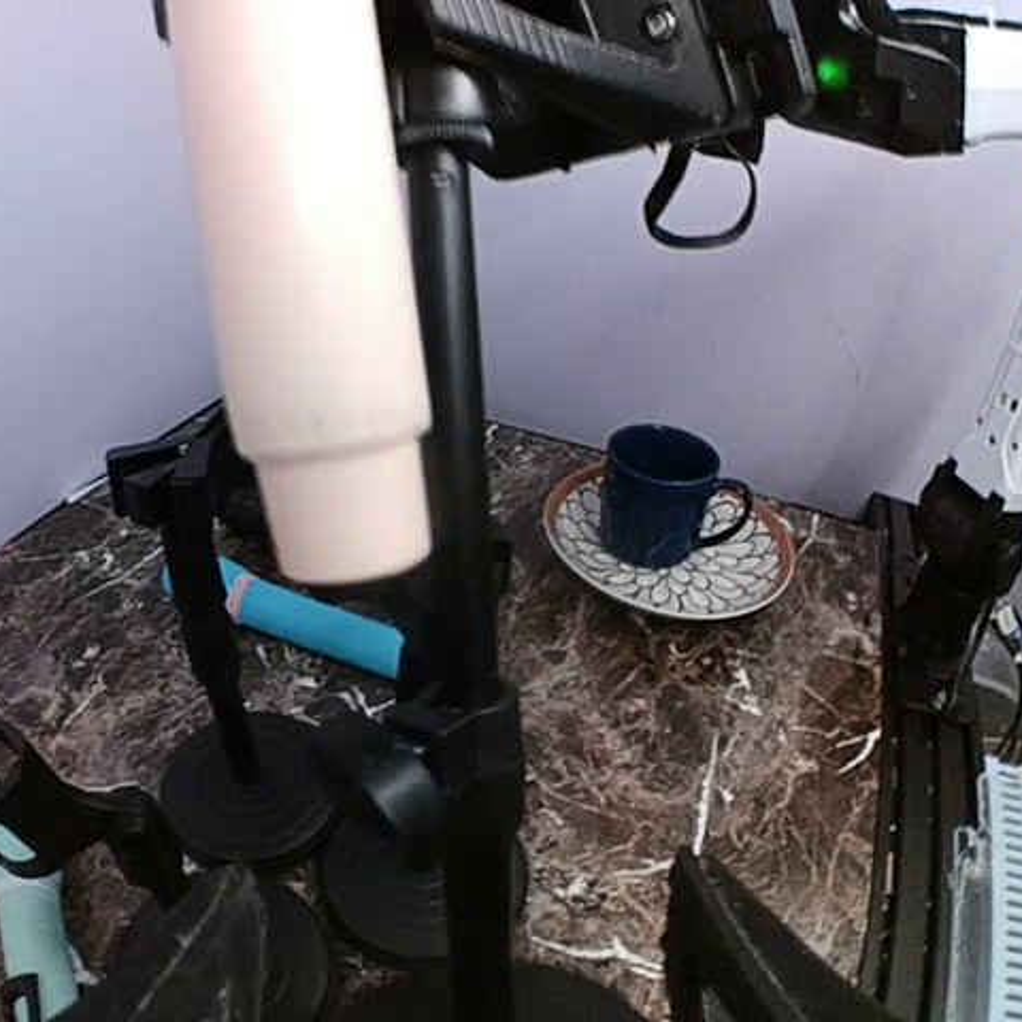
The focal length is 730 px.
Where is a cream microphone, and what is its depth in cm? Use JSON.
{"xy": [282, 79], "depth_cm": 8.7}
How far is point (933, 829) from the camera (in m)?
0.364
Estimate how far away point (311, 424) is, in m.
0.108
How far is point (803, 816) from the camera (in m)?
0.382
